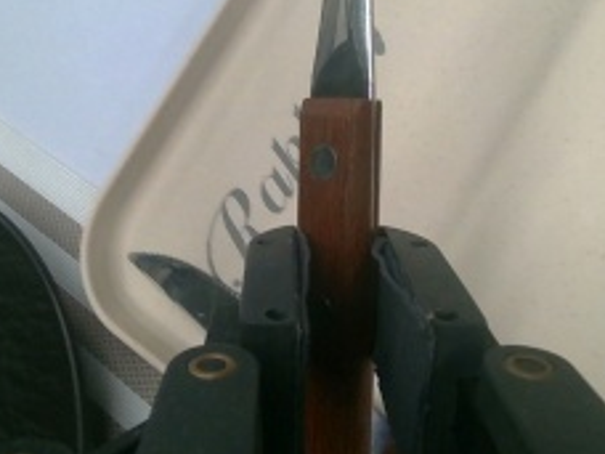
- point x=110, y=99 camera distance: 23 cm.
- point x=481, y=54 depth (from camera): 18 cm.
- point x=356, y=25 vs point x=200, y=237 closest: Point x=356, y=25.
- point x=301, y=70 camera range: 20 cm.
